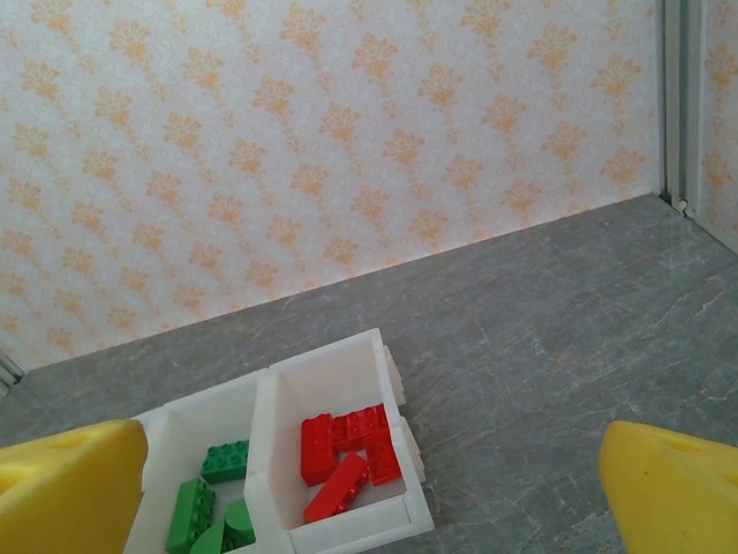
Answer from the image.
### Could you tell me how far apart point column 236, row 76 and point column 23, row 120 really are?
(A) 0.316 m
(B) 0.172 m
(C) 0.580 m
(A)

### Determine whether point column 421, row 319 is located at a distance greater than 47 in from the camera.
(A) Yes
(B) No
(B)

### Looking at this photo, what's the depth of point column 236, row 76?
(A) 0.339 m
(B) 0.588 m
(B)

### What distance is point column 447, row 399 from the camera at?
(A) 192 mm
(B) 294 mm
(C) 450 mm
(C)

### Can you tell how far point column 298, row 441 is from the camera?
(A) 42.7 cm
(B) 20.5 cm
(A)

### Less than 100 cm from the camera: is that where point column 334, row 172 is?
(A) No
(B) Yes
(B)

